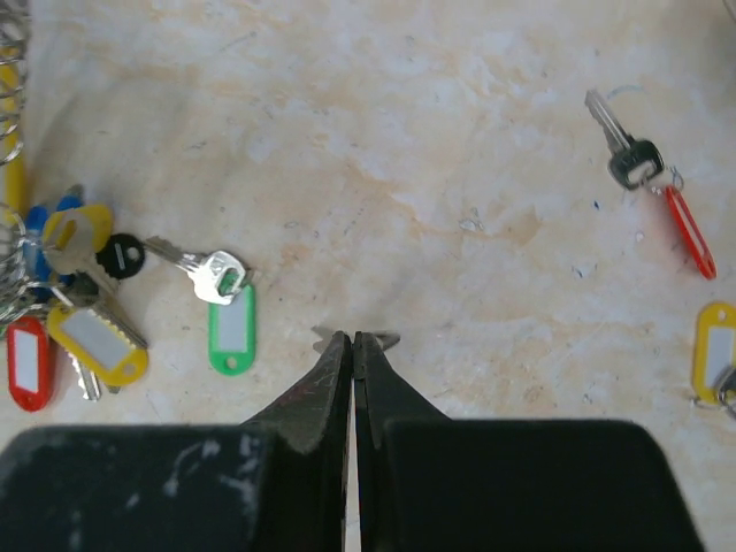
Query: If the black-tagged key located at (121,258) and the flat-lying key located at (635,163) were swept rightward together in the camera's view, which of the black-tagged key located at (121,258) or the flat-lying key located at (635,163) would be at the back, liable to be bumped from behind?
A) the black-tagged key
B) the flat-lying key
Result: A
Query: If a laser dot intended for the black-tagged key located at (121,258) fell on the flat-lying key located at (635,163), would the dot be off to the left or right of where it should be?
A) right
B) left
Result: A
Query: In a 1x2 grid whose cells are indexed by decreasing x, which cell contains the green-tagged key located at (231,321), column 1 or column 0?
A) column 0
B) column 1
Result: B
